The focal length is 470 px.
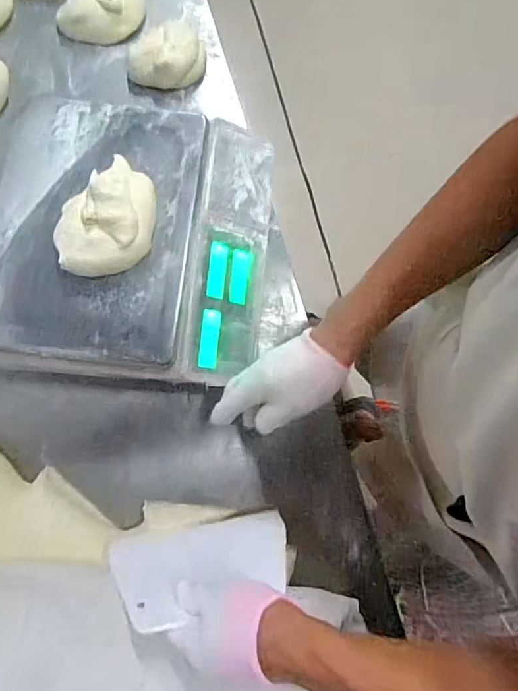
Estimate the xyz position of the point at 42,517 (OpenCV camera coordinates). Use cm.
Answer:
(-25.3, 19.6, 55.7)

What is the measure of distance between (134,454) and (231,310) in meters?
0.229

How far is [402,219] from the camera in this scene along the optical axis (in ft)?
4.702

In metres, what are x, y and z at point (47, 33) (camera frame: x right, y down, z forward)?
(-0.317, -0.468, 0.640)

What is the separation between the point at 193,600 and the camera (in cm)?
46.2

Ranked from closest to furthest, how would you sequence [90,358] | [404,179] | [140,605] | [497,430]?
[497,430], [140,605], [90,358], [404,179]

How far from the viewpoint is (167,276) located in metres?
0.513

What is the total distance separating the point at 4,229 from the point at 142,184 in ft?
0.555

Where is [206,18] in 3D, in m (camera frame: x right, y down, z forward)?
(-0.082, -0.512, 0.678)

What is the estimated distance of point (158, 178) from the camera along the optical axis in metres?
0.519

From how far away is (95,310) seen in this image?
0.508 m

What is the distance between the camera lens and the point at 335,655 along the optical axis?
0.384 metres

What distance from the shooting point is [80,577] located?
1.605ft

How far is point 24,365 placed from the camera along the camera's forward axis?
53.1 centimetres

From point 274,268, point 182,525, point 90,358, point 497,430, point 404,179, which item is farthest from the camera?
point 404,179

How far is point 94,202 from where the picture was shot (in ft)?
1.563

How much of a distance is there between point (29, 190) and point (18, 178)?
21 millimetres

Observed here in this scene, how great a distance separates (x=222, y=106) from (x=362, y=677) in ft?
2.230

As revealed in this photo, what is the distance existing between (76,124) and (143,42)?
0.195 meters

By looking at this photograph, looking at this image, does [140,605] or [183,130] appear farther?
[183,130]

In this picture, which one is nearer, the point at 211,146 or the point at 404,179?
the point at 211,146

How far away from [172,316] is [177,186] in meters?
0.151
